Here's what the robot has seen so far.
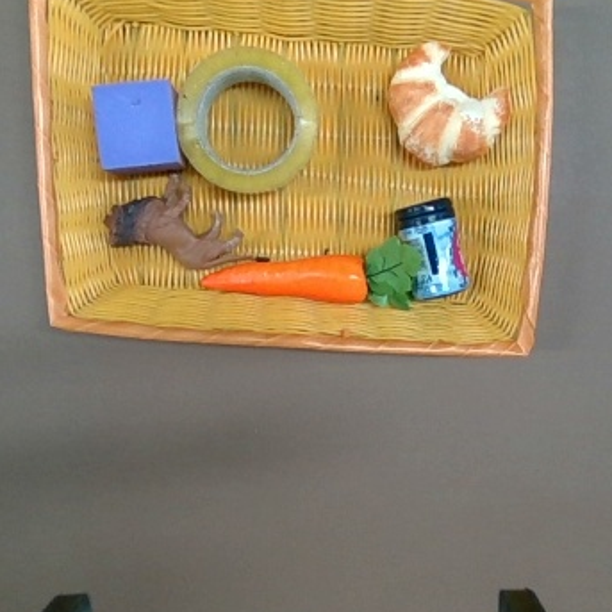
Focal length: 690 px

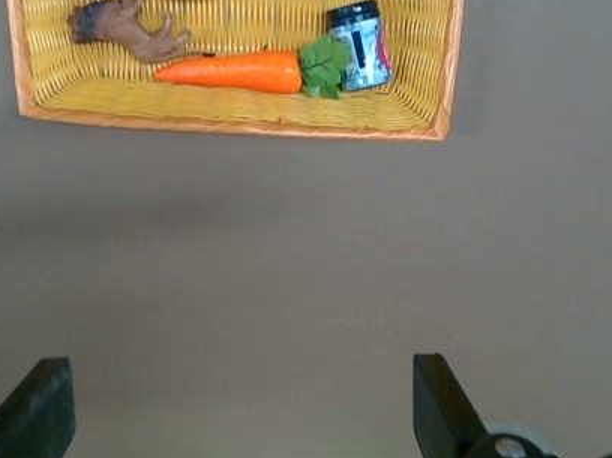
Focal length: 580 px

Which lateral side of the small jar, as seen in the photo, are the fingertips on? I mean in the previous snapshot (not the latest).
Left

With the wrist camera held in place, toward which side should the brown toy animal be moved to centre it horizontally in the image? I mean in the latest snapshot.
Right

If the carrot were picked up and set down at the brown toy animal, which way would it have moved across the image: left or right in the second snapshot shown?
Left

